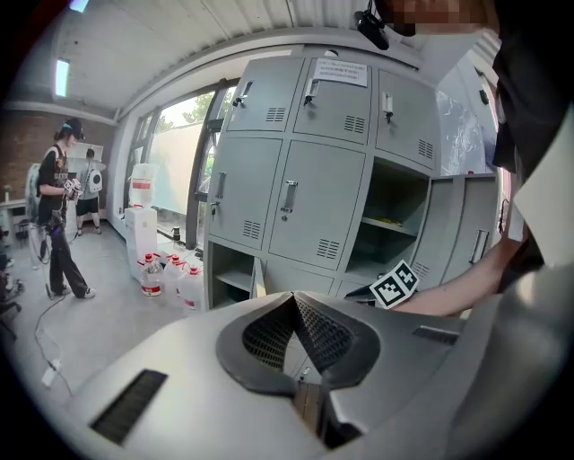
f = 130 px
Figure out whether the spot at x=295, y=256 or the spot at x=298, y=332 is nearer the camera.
spot at x=298, y=332
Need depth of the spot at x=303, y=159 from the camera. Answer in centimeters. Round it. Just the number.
43
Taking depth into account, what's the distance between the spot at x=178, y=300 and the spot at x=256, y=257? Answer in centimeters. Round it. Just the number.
113
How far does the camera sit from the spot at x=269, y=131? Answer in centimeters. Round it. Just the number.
44
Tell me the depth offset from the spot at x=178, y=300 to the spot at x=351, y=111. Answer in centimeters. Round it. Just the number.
-58
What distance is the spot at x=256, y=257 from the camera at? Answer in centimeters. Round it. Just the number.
51
